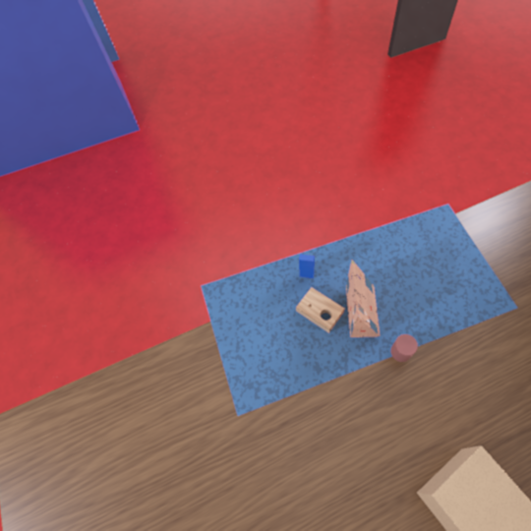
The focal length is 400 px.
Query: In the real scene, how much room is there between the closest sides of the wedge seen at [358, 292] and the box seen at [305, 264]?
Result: Around 0.061 m.
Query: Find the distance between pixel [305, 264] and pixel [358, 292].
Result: Around 0.113 m.
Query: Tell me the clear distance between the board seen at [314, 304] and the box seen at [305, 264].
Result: Around 0.025 m.
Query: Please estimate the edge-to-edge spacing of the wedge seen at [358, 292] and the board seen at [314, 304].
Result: Around 0.008 m.
